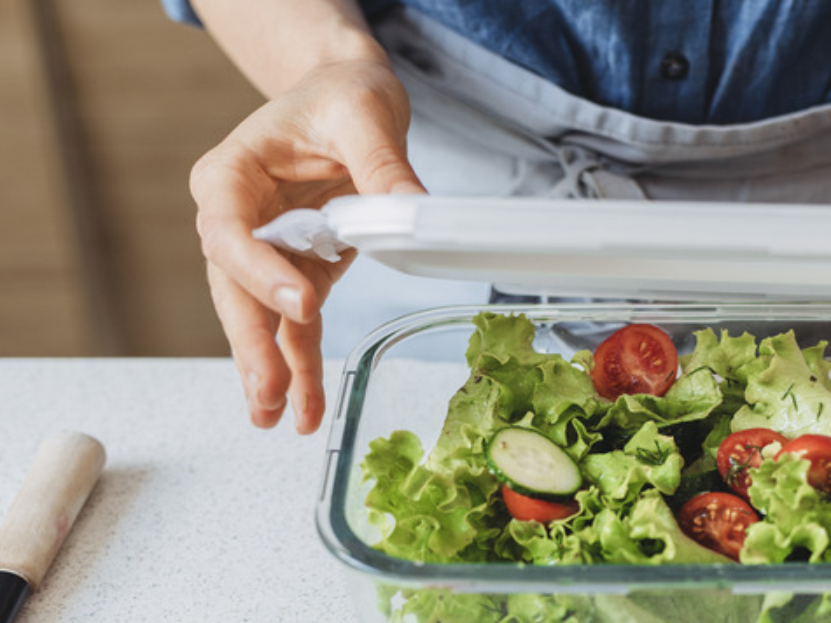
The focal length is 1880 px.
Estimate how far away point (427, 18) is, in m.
0.749
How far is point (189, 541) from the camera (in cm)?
65.0
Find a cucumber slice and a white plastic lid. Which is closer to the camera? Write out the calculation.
Cucumber slice: pixel (532, 464), depth ≈ 57.7 cm
White plastic lid: pixel (702, 244), depth ≈ 51.3 cm
Comparison: 51.3 < 57.7
Answer: white plastic lid
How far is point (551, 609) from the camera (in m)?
0.522
